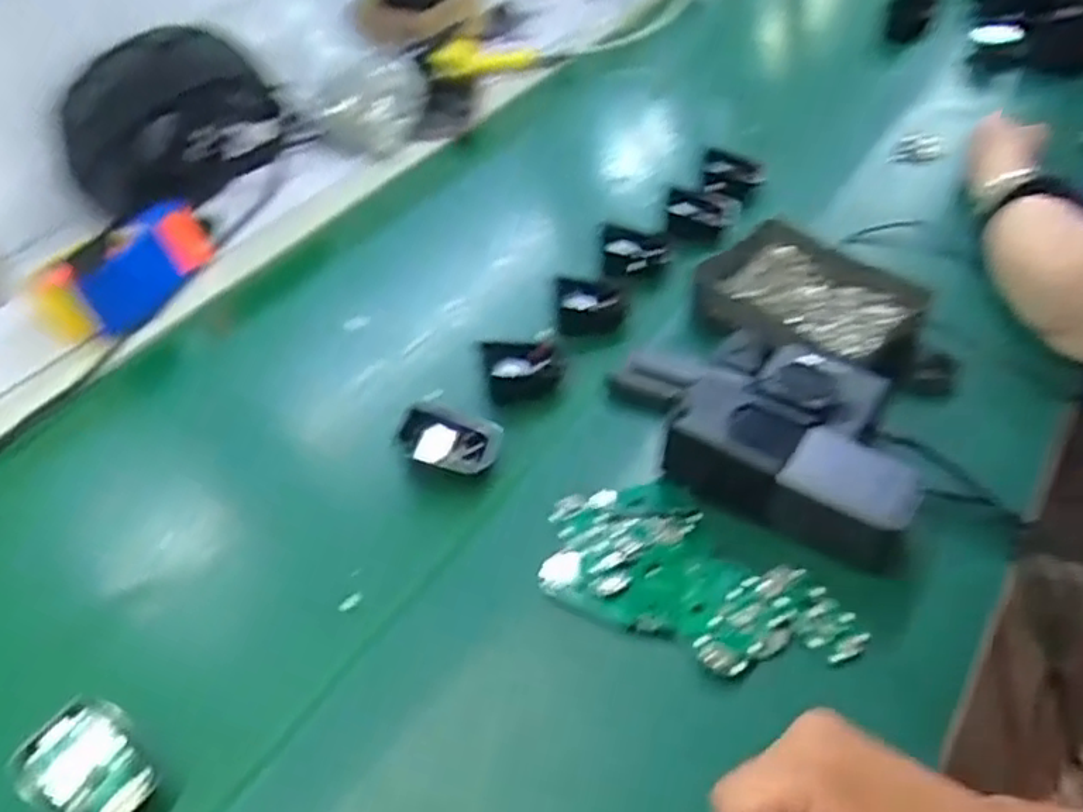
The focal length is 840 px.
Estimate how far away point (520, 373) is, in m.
0.642
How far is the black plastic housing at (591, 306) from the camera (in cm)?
70.6
